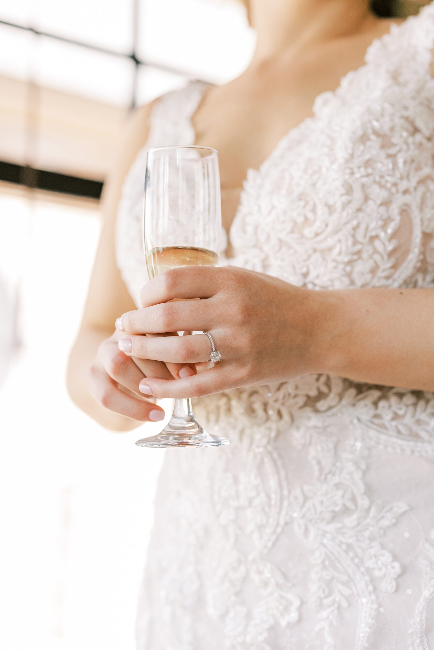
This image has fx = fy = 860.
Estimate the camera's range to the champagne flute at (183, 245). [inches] It's about 21.9 inches away.
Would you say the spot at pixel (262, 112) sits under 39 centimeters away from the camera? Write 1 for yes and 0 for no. 0
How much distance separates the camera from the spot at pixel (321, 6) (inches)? The spot at pixel (321, 6) sits about 31.4 inches away.
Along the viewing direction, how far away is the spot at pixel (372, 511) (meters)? Approximately 0.630 meters.
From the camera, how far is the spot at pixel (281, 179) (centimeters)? That's 70.0 centimeters.
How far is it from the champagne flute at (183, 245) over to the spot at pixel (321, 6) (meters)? Around 0.361 meters.
